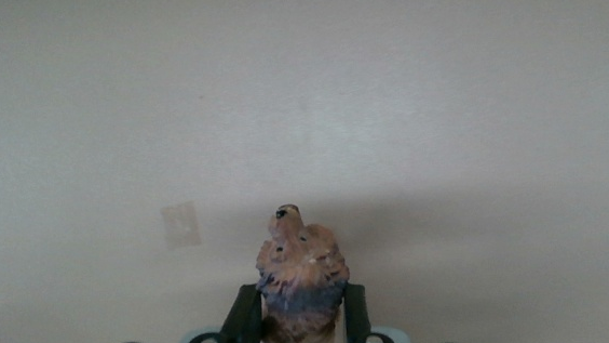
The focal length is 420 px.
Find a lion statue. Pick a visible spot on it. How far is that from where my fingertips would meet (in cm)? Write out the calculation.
Where the fingertips would meet: at (301, 310), depth ≈ 16.4 cm
Lion statue: at (300, 282), depth ≈ 13.7 cm
Forward = object depth - fingertip depth = 13.7 - 16.4 = -2.7 cm
Right of the fingertips ≈ 0.2 cm
Down from the fingertips ≈ -1.9 cm
Straight-line distance = sqrt(forward^2 + right^2 + down^2) = sqrt((-2.7)^2 + 0.2^2 + (-1.9)^2) = 3.3 cm
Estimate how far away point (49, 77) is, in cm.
28.0
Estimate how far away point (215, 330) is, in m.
0.128
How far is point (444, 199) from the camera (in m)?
0.272
